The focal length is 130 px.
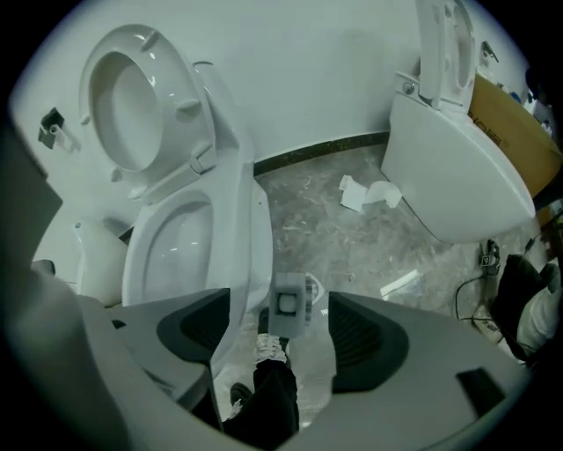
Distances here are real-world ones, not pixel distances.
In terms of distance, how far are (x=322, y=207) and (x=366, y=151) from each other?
52.0 centimetres

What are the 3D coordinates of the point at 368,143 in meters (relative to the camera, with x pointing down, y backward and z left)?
(-0.520, -0.680, -0.559)

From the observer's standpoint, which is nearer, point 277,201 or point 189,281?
point 189,281

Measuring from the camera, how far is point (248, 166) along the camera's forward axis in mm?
293

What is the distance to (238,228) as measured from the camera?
0.636ft

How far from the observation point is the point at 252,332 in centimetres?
42.0

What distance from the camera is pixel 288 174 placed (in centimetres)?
73.7

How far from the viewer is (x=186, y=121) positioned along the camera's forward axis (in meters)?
0.182

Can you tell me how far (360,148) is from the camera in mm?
712

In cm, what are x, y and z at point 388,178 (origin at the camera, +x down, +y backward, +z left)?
(-24.0, -55.9, -56.0)

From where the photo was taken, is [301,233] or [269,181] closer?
[301,233]

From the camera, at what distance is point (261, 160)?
2.333 ft

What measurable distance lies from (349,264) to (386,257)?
0.159 m

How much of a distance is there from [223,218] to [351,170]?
2.370ft

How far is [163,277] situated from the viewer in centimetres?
27.9

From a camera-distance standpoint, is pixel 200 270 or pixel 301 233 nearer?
pixel 200 270

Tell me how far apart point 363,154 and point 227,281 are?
93.1 centimetres

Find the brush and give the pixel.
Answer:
(288, 303)
